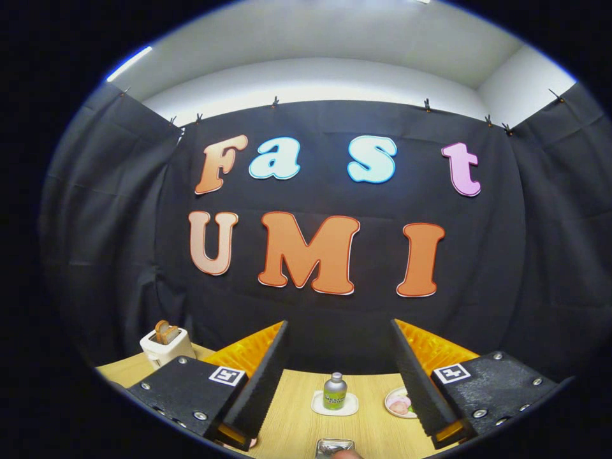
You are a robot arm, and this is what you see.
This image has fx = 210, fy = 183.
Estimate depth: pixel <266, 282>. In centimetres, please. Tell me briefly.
I'd estimate 74.6 cm.
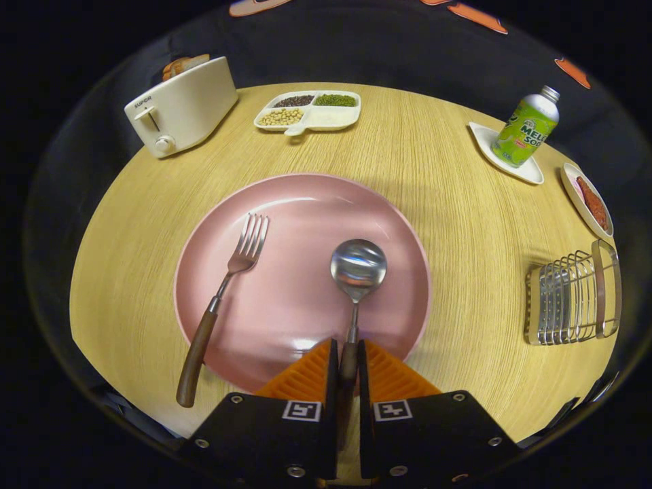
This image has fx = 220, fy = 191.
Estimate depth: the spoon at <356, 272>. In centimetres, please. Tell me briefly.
I'd estimate 15.8 cm.
